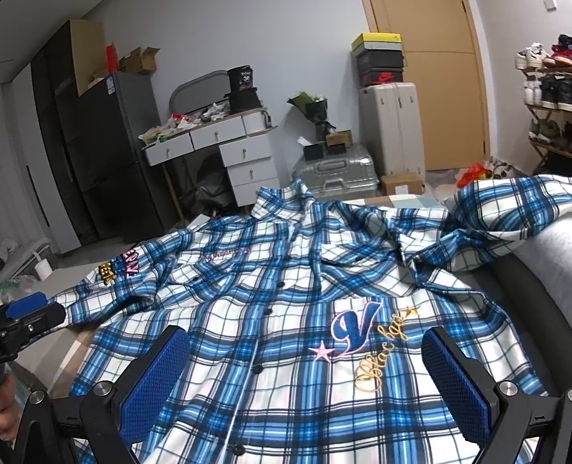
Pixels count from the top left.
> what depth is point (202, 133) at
approximately 63.7 inches
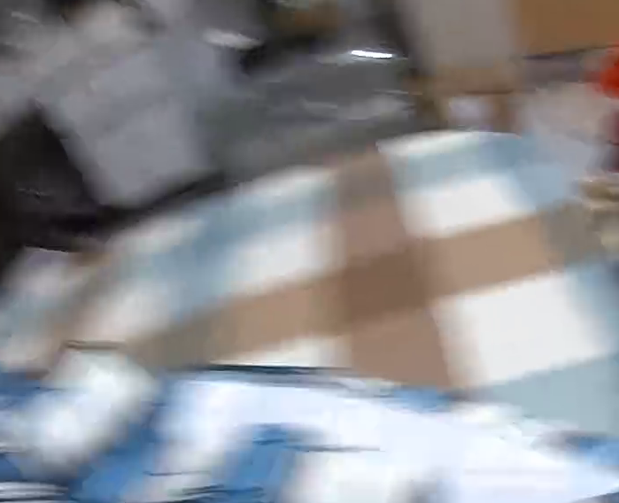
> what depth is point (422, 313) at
approximately 10.4 inches
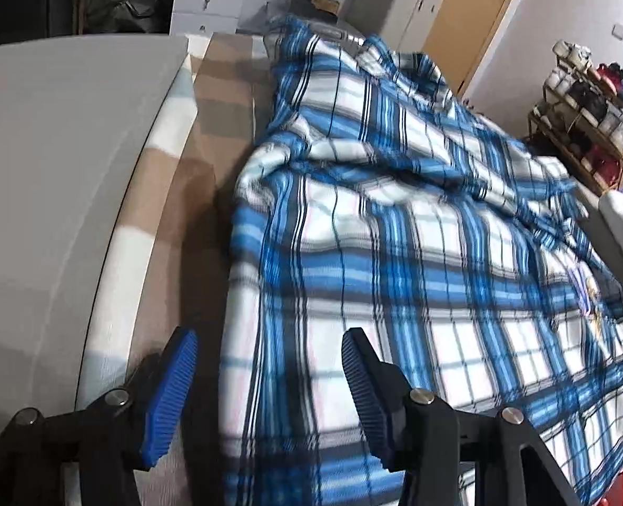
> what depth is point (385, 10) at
approximately 48.2 inches
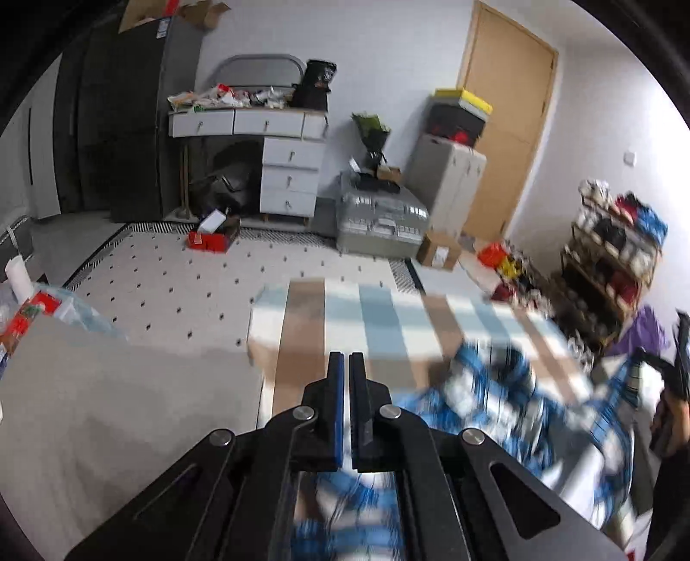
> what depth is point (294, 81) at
approximately 46.1 inches
